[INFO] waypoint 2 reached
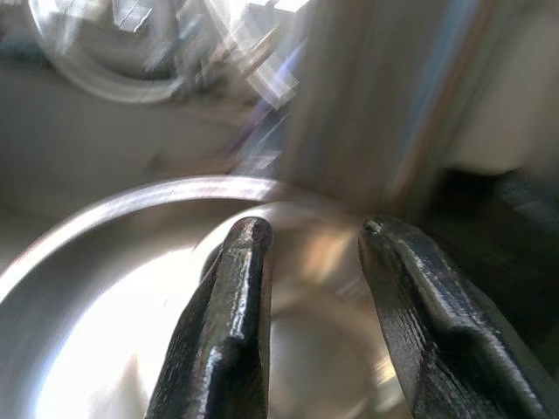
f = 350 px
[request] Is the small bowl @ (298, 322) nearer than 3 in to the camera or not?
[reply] no
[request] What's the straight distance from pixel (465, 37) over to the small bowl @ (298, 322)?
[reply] 6.4 in
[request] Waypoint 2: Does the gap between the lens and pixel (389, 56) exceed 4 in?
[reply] yes
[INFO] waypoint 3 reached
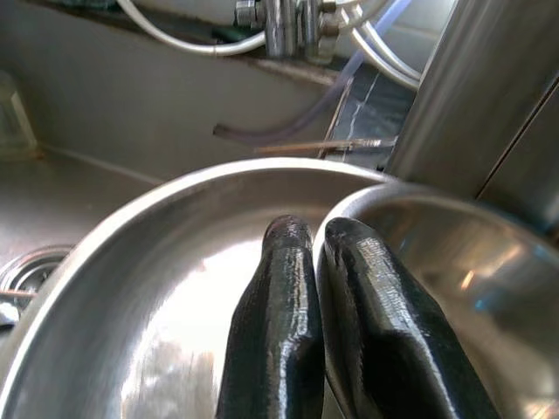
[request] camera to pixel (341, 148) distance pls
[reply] 10.1 in
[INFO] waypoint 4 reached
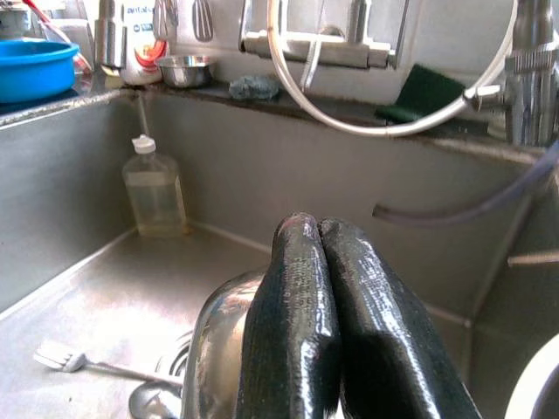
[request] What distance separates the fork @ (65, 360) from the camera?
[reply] 15.2 in
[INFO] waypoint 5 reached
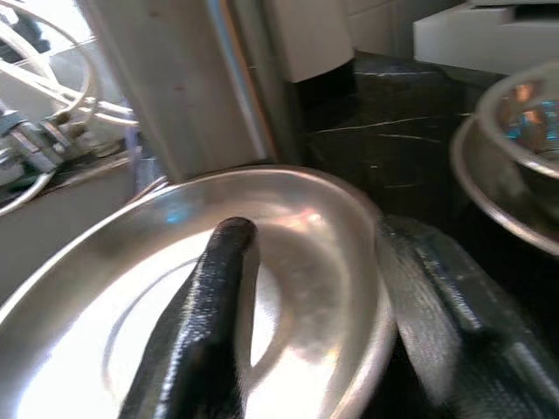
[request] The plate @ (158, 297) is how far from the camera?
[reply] 8.2 in
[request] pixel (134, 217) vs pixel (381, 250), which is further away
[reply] pixel (134, 217)
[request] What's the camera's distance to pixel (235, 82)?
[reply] 8.8 in
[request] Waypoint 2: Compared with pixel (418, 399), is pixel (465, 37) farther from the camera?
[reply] yes
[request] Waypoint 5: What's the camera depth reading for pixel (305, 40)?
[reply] 14.1 in
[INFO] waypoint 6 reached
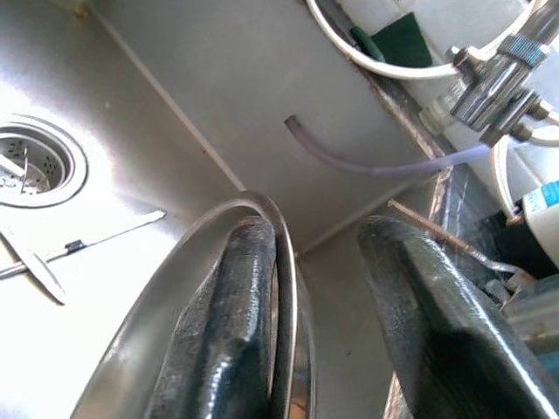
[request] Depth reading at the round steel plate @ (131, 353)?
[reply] 8.1 in
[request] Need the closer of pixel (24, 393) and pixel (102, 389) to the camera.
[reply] pixel (102, 389)
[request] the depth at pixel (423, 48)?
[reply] 14.1 in
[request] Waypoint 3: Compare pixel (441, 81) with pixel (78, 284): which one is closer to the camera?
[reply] pixel (78, 284)
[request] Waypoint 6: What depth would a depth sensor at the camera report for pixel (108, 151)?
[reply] 15.2 in
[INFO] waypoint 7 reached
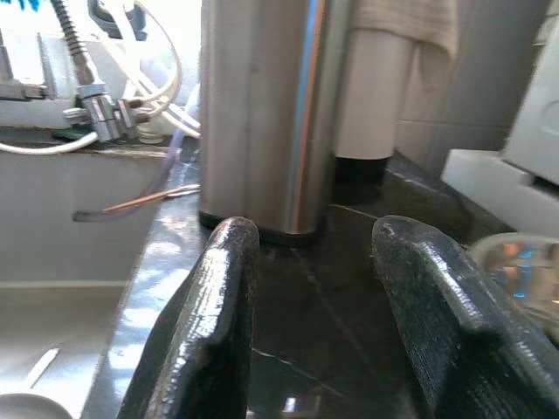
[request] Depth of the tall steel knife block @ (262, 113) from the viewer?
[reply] 10.1 in
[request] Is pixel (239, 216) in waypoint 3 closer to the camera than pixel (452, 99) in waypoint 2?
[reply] yes
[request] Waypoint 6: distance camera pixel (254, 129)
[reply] 17.0 in
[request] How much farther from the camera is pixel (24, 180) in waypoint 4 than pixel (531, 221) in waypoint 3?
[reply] 10.3 in
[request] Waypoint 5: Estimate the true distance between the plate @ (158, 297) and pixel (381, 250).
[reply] 6.2 in
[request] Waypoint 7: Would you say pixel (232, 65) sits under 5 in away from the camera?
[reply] no
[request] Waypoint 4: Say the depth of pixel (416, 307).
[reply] 2.5 in
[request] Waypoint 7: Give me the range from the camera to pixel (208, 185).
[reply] 11.7 in
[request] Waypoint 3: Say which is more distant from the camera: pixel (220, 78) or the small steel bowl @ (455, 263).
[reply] pixel (220, 78)
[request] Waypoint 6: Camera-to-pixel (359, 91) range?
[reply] 14.2 in
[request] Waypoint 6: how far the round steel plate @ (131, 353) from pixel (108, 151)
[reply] 9.9 in
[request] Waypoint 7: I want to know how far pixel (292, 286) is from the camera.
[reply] 9.7 in
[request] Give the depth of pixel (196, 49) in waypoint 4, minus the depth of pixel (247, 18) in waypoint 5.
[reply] 11.7 in
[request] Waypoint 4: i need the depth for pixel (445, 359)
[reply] 2.3 in
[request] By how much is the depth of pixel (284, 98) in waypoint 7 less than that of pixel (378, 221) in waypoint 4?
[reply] 6.8 in
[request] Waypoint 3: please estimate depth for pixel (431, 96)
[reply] 7.0 in
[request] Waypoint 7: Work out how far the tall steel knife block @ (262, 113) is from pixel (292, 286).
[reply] 5.0 in
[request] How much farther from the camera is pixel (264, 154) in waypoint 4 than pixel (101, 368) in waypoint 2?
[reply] 12.6 in
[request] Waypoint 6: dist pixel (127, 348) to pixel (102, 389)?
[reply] 1.0 in
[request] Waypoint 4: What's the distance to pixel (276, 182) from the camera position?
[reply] 18.8 in
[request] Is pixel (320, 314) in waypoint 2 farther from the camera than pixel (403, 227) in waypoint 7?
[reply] yes
